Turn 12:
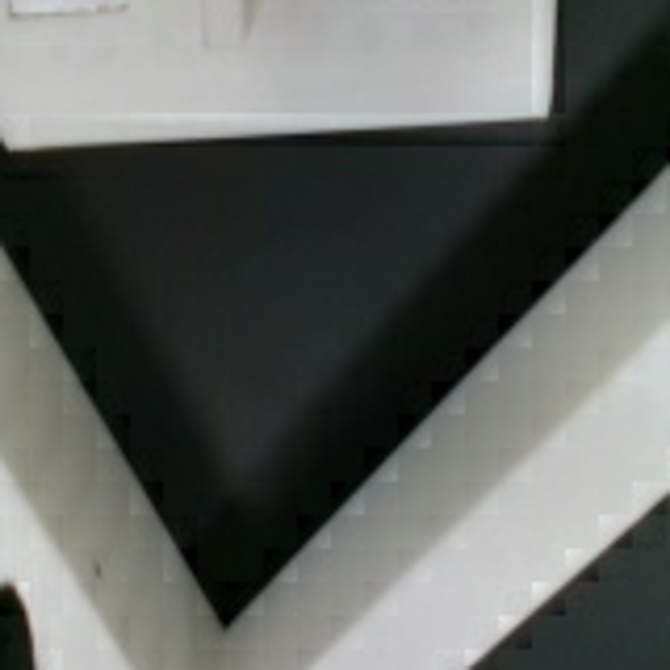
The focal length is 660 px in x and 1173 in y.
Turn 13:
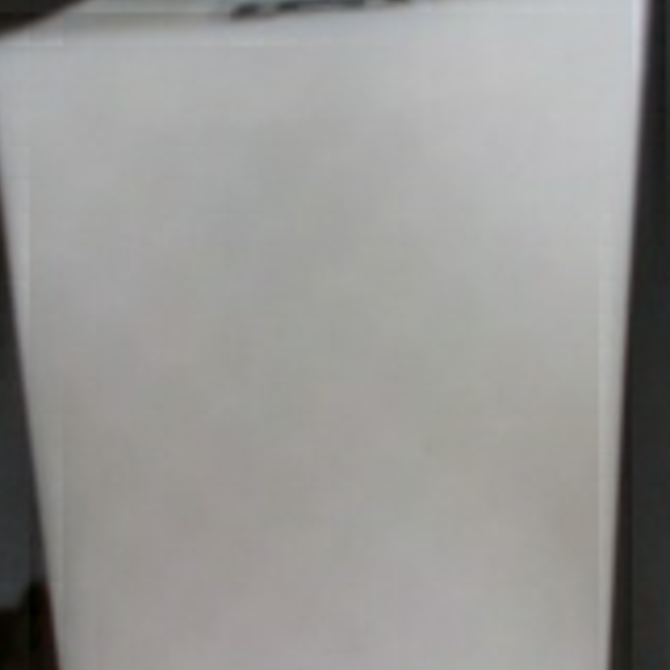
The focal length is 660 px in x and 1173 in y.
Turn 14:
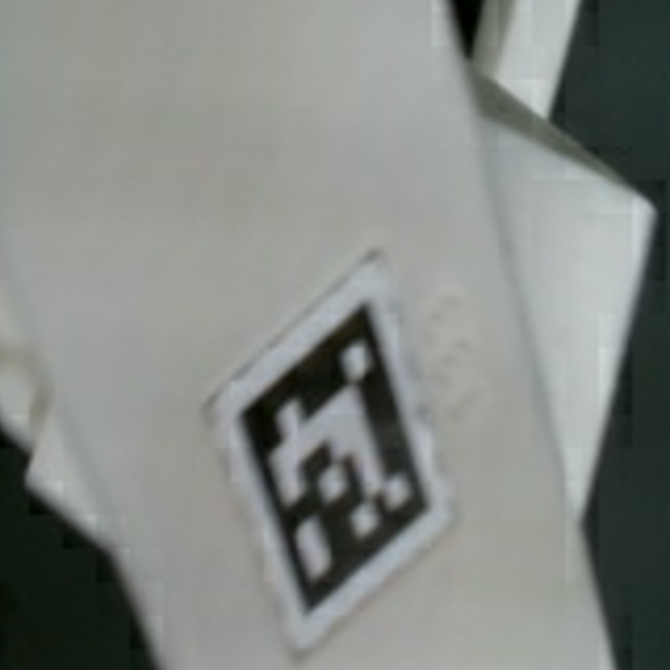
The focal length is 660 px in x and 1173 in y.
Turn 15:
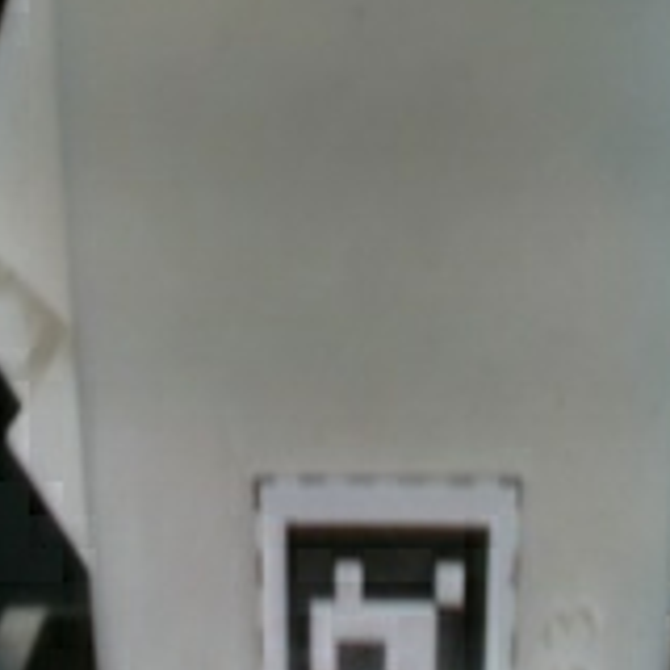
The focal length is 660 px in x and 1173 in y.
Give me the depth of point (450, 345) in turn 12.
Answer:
Close to 16.4 cm.
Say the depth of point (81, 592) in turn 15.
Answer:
Its depth is about 26.5 cm.
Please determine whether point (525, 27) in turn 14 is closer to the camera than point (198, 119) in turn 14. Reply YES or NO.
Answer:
NO
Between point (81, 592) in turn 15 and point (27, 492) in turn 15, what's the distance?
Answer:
roughly 3.1 cm
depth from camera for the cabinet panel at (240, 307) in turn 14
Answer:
Somewhere near 8.8 cm.
